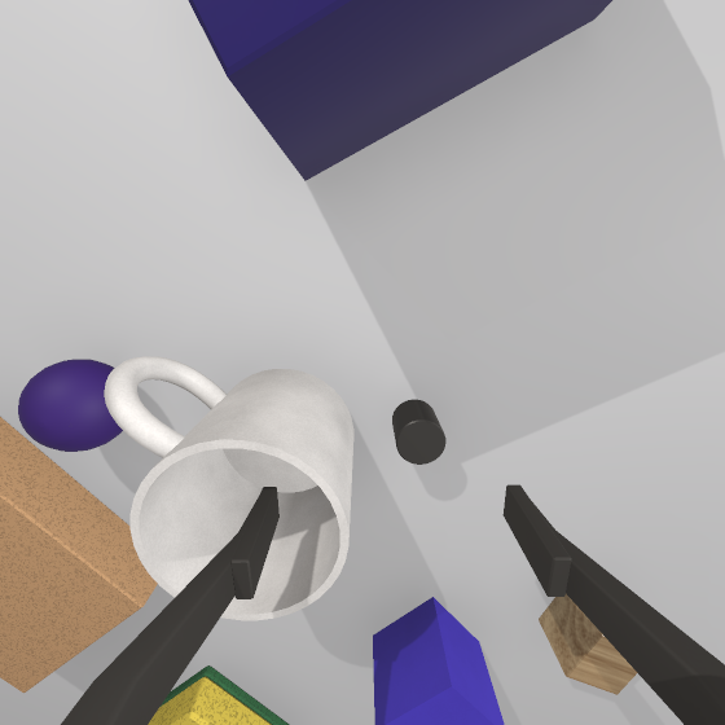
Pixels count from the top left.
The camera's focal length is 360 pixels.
Prompt: depth from camera for the cube @ (431, 672)
Response: approximately 19.3cm

Prompt: Tell me the distance from the camera to the block @ (584, 647).
Response: approximately 19.9cm

Prompt: Compare the mug @ (234, 479) with point (234, 207): which one is closer to the camera?
Response: point (234, 207)

